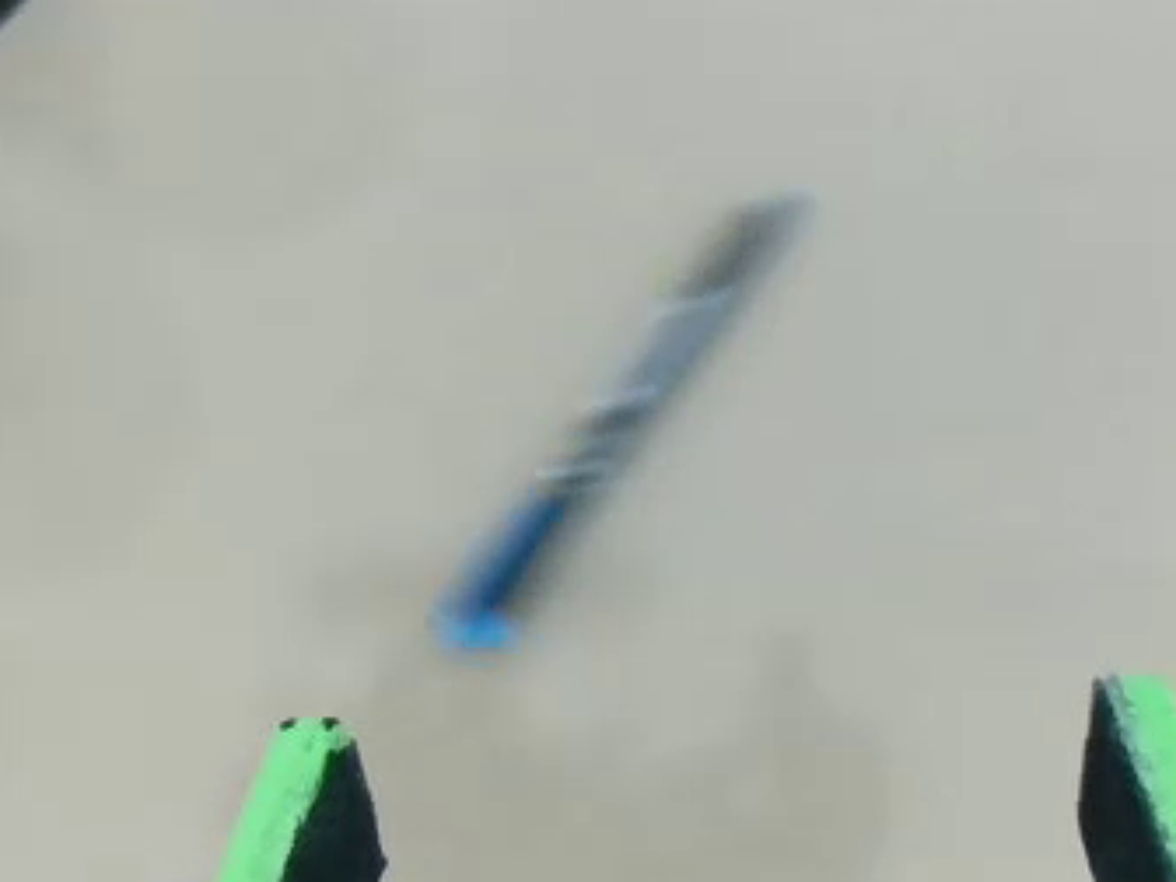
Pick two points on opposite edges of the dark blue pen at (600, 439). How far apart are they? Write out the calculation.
Actual size ≈ 13.9 cm
Opposite edges: (455, 650), (764, 204)
Size in pixels = sqrt((764 - 455)^2 + (650 - 204)^2) = 543 px
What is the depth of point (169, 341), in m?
0.291
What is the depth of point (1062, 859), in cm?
32.2
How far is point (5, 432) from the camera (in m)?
0.278
